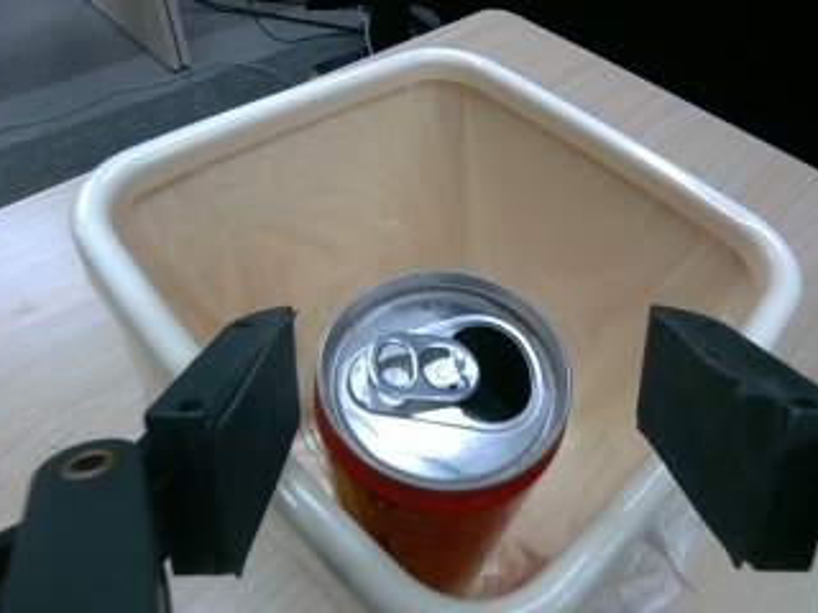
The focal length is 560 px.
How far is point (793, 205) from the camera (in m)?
0.406
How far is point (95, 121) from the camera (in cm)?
135.9
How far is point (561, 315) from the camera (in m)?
0.247
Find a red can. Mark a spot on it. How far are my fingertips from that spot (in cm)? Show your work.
Where the fingertips would meet: at (476, 343), depth ≈ 11.4 cm
Red can: at (443, 366), depth ≈ 11.9 cm
Forward = object depth - fingertip depth = 11.9 - 11.4 = 0.5 cm
Right of the fingertips ≈ -0.7 cm
Down from the fingertips ≈ 0.5 cm
Distance = √(forward² + right² + down²) = √(0.5² + (-0.7)² + 0.5²) = 1.0 cm
